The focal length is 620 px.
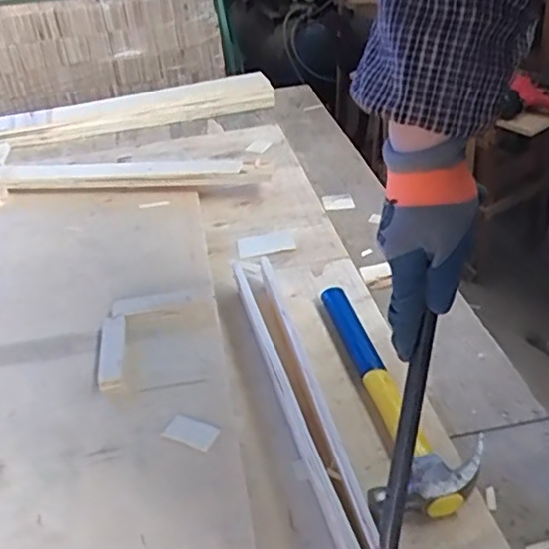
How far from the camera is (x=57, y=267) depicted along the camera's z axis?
0.91 meters

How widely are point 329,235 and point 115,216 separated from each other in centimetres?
35.8

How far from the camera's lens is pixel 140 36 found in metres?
2.03

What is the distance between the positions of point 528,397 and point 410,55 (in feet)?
1.50

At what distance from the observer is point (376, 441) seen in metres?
0.65

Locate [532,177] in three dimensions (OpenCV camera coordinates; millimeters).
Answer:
(761, -287, 1825)

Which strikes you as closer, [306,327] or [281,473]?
[281,473]

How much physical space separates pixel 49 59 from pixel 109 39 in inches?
8.32

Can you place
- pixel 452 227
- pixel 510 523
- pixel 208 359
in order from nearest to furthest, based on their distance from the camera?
pixel 452 227 → pixel 510 523 → pixel 208 359

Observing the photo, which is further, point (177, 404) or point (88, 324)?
point (88, 324)

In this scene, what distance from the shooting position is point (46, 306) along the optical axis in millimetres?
826

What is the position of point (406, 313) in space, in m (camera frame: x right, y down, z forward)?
(0.095, 0.028, 0.450)

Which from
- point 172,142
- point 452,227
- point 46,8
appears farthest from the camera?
point 46,8

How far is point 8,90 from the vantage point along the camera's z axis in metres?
2.06

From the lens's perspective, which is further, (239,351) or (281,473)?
(239,351)

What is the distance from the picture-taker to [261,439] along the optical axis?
25.98 inches

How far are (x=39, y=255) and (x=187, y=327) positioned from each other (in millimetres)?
315

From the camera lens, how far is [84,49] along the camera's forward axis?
6.638 ft

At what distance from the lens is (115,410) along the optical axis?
663mm

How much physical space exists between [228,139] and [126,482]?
2.817ft

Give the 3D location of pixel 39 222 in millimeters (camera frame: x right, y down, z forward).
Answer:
(-390, -87, 1010)

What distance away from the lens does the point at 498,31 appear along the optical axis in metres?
0.39

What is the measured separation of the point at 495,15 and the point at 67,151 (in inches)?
44.52
